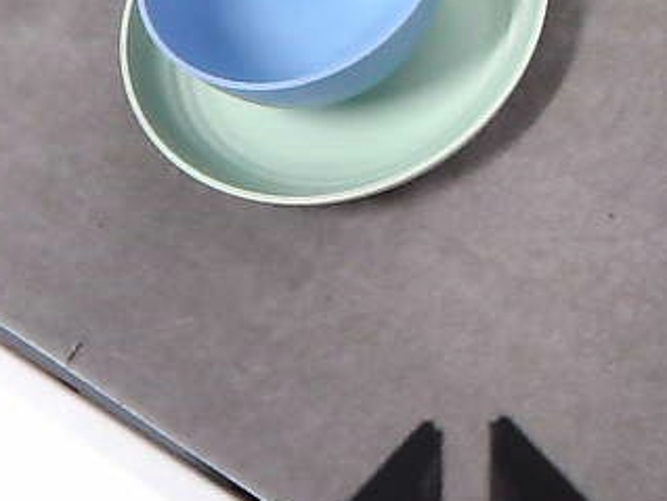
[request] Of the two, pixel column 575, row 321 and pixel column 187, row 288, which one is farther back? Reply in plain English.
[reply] Pixel column 187, row 288, it's more distant.
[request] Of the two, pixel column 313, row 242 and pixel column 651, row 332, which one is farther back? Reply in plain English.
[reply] Pixel column 313, row 242, it's more distant.
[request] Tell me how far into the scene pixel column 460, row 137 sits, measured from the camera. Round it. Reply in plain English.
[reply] 15 inches or so.
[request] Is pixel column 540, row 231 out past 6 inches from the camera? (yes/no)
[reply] yes
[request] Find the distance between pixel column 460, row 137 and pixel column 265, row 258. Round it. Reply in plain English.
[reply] Around 4 inches, point to point.
